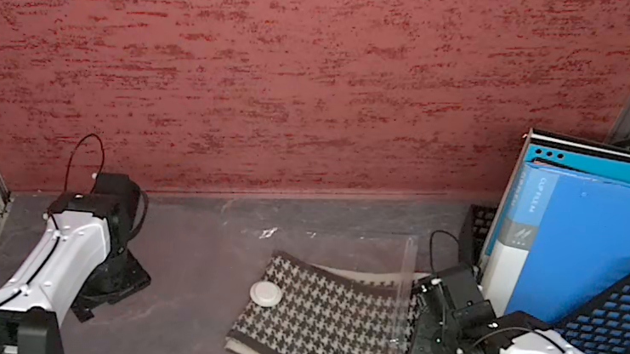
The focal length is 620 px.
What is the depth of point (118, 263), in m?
0.805
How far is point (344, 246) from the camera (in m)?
1.129
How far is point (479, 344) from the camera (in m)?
0.656
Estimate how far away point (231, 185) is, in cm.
125.0
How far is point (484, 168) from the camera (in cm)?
119.8
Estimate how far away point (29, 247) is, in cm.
116.0
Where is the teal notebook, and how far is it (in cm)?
(573, 151), 87.9 cm
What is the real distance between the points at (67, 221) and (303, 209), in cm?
61.2
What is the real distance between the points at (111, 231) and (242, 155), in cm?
50.4
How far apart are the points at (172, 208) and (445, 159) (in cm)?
53.8
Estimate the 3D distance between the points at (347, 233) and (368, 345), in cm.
26.2
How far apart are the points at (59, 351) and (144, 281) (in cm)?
33.3
